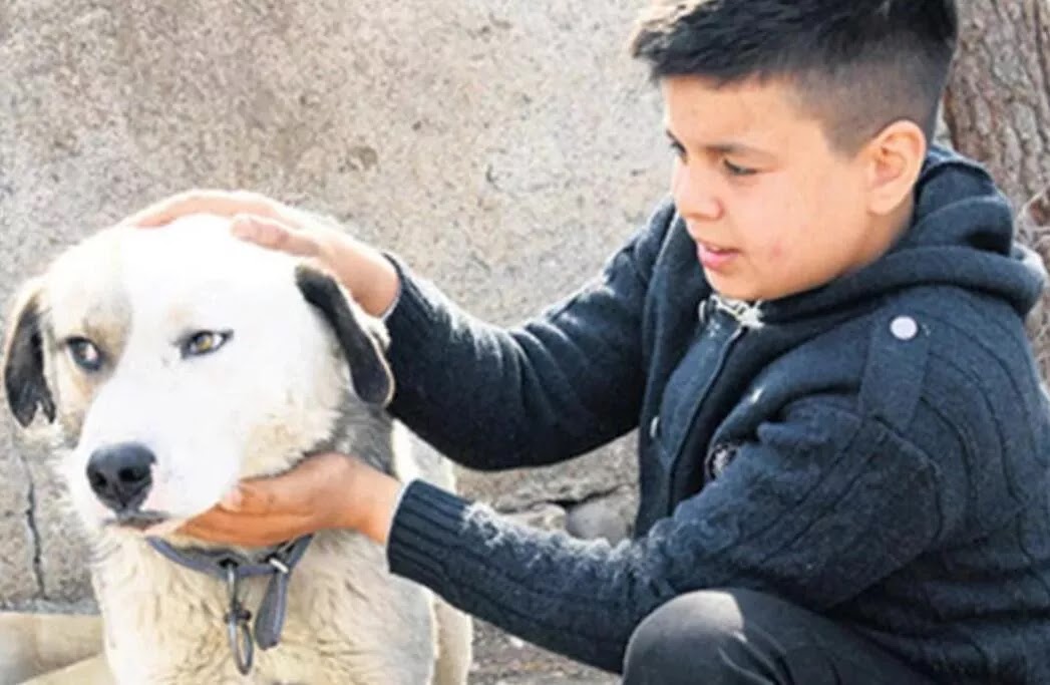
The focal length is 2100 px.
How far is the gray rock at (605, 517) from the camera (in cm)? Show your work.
Edge pixels: (565, 517), (634, 517)
Physical span: about 15.6 cm
Apparent span = 634 - 565 = 69 px
Depth = focal length * physical span / apparent span = 2100 * 15.6 / 69 = 474.8 cm
